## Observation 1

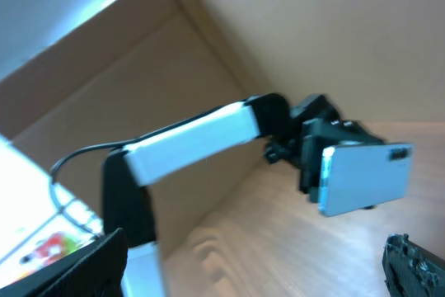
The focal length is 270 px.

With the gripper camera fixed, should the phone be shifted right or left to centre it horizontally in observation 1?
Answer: left
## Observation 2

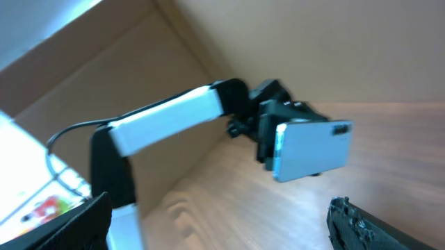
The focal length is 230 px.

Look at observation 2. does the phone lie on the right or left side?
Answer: right
